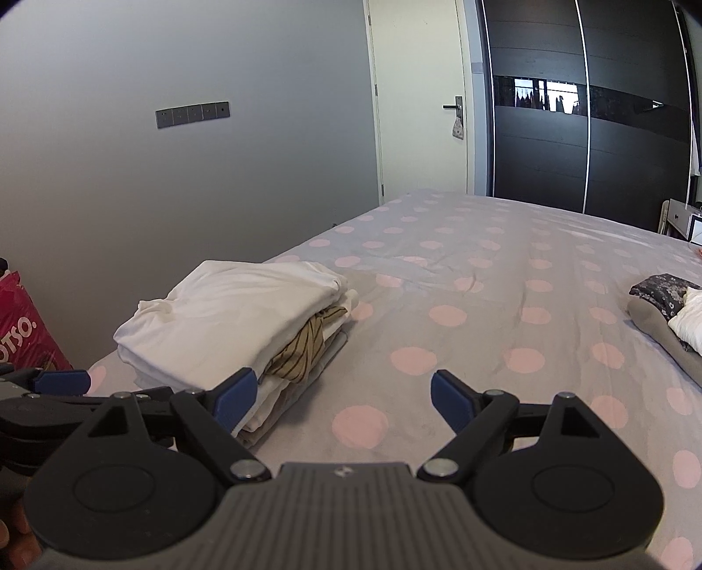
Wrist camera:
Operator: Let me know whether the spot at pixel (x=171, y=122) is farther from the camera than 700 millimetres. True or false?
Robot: True.
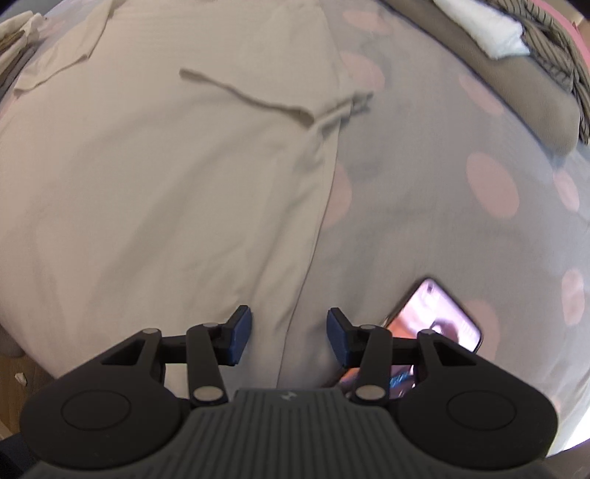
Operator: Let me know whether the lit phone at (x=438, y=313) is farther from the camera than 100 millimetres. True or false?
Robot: True.
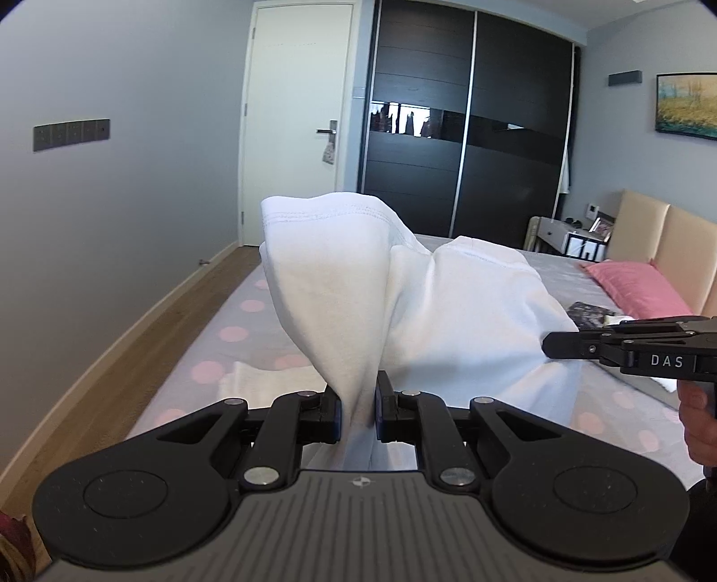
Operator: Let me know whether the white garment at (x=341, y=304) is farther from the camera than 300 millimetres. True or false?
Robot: False.
